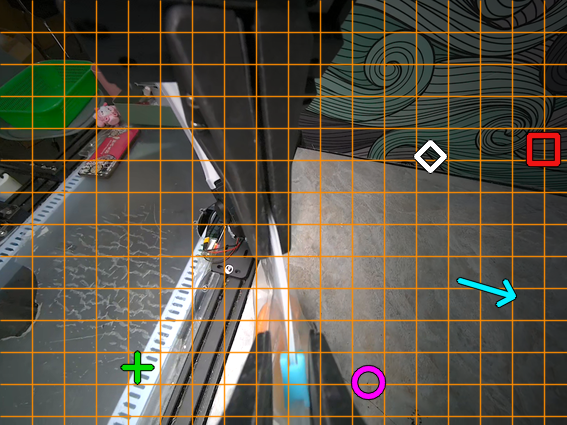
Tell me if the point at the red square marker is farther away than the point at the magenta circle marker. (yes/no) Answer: Yes.
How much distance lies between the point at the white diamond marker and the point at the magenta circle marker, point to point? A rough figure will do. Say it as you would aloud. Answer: Fifty-two centimetres.
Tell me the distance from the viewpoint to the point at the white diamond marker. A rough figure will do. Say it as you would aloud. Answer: Sixty-one centimetres.
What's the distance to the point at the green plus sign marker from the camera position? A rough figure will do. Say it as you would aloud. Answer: Thirty-eight centimetres.
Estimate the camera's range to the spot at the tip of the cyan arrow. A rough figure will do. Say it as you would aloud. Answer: Forty-two centimetres.
